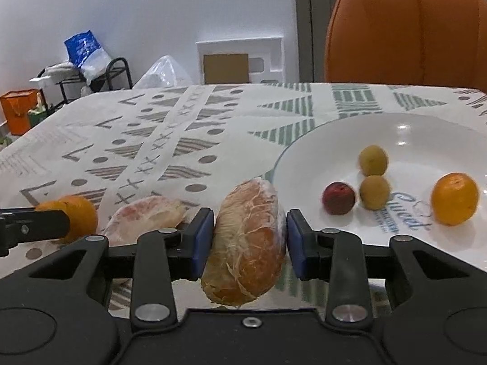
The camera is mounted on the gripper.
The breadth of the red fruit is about 0.025 m.
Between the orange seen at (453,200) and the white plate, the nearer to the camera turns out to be the orange.
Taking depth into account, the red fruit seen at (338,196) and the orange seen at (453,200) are 0.086 m apart.
